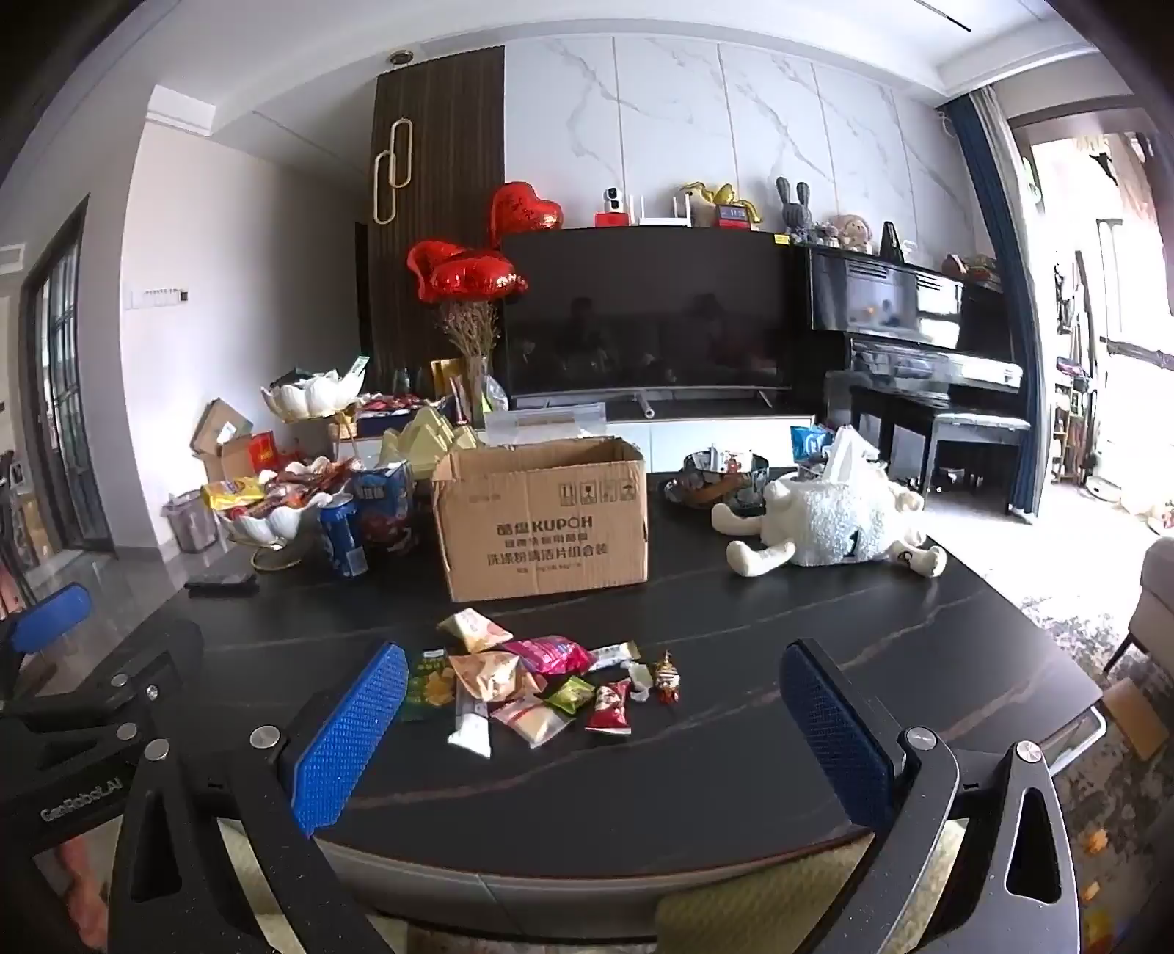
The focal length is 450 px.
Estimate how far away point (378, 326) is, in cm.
183.4
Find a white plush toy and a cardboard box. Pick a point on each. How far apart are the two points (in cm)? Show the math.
White plush toy: at (866, 518), depth ≈ 51.4 cm
Cardboard box: at (532, 518), depth ≈ 47.6 cm
Offset in the image plane ≈ 42.0 cm
Depth offset = 51.4 - 47.6 = 3.8 cm
Total distance = sqrt(offset in the image plane^2 + depth offset^2) = sqrt(42.0^2 + 3.8^2) = 42.2 cm
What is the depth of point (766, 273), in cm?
165.8
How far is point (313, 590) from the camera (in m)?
0.534
